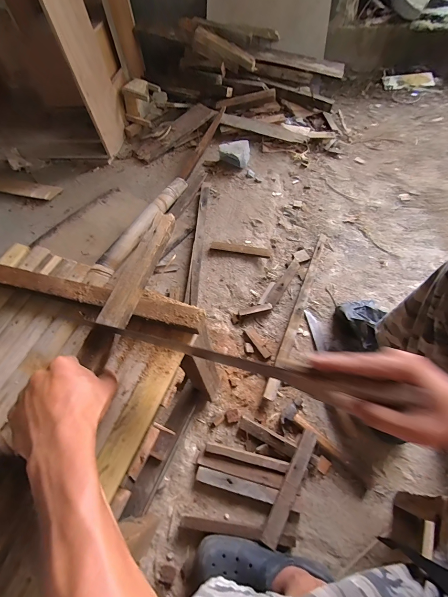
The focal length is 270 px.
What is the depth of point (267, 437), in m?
0.675
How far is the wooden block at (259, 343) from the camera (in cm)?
81.6
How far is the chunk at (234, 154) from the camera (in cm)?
120.4
